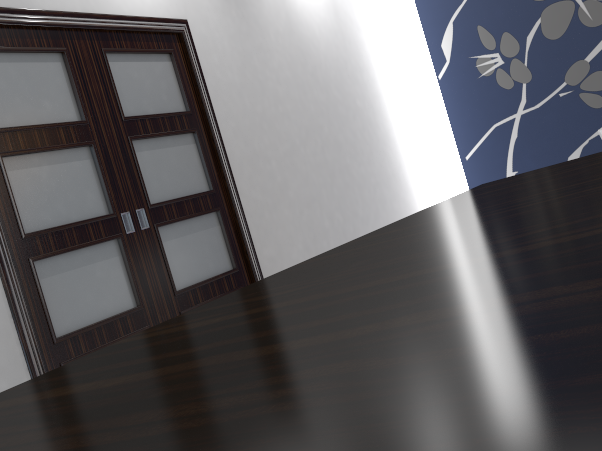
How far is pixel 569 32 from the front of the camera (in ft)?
22.5

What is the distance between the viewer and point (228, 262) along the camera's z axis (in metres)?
4.90

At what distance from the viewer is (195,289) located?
458 cm

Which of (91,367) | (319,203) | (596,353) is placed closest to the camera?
(596,353)

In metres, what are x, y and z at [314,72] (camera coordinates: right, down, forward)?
(0.10, -1.08, 6.22)

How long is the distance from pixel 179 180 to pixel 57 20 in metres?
1.03

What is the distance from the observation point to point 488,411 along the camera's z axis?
0.71 ft

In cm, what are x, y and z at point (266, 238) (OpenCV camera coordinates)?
(-20, 8, 521)

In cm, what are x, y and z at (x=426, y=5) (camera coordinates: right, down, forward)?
(106, -186, 739)

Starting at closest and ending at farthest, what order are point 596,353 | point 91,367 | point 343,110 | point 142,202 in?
point 596,353 < point 91,367 < point 142,202 < point 343,110

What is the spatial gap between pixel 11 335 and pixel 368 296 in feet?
10.7

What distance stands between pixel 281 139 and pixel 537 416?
5451 millimetres

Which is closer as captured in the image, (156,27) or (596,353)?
(596,353)

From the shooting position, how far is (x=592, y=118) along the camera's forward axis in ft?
22.6

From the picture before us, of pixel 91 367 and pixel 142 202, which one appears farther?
pixel 142 202

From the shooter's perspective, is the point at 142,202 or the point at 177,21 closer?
the point at 142,202

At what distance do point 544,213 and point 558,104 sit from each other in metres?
6.69

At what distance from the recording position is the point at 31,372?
140 inches

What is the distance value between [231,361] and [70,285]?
3.62 m

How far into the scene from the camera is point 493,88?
23.7 feet

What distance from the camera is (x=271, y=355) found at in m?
0.39

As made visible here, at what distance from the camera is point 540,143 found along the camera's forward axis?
7124 mm

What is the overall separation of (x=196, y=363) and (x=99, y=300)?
369cm
